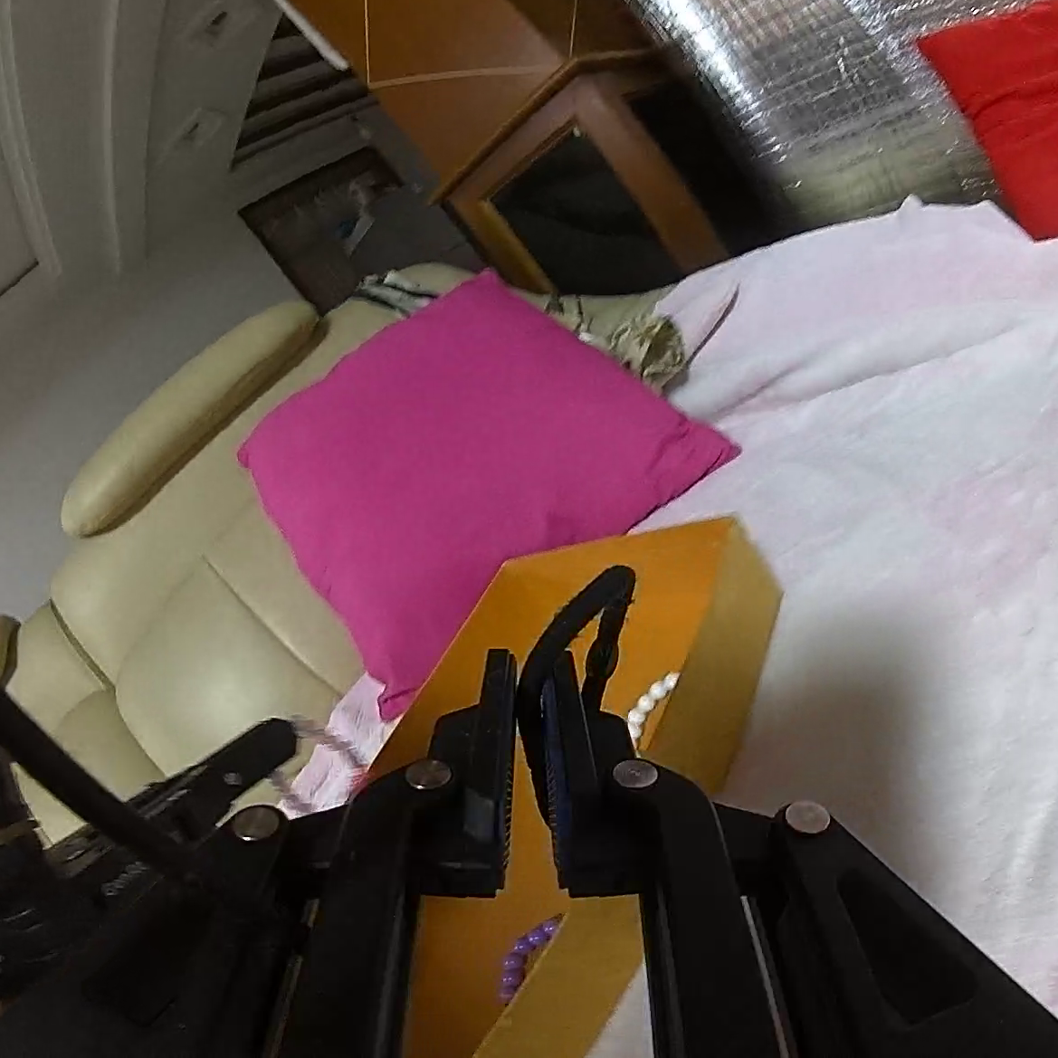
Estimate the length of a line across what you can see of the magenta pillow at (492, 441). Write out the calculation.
Actual size ≈ 35.9 cm
Endpoints: (310, 581), (605, 355)
Apparent size = √((605 − 310)² + (581 − 355)²) = 372 px
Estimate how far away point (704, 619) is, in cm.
23.3
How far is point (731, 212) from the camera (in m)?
0.787
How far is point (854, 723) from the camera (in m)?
0.204
